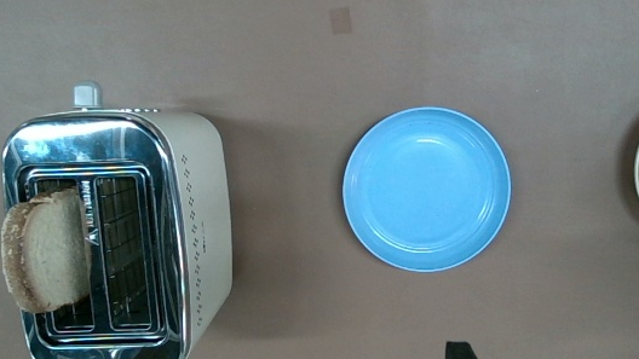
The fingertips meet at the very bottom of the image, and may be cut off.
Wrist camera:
My fingers vs the bread slice near column 46, row 248: how far apart, left to right?
The side-to-side move that centers the gripper on the bread slice near column 46, row 248 is 0.232 m left.

Which is closer to the gripper's fingertips, the blue plate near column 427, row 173 or the toaster?
The fingertips lie closer to one of the blue plate and the toaster: the toaster.

distance from camera to the bread slice near column 46, row 248?
In this image, the depth of the bread slice near column 46, row 248 is roughly 0.384 m.

